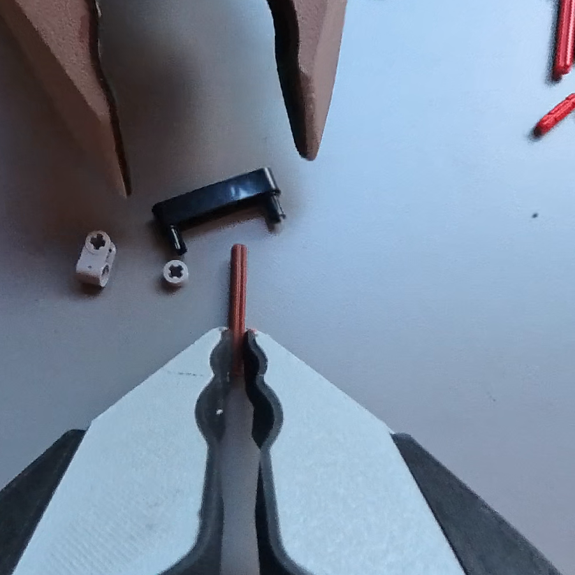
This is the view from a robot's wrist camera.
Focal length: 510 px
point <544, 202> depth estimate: 17.7cm
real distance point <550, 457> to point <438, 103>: 11.6cm
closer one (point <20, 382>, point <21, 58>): point <20, 382>
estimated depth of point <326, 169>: 17.6cm
